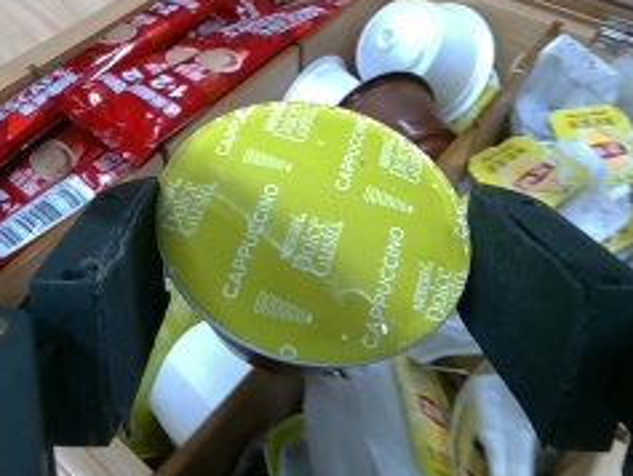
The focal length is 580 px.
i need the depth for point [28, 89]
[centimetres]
19.0 cm.
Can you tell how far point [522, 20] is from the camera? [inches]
8.9 in.
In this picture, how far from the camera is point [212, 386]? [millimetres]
148 mm.
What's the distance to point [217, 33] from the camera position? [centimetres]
22.2 cm.
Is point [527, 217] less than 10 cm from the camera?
Yep.
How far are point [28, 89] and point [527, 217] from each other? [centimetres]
17.4 cm.
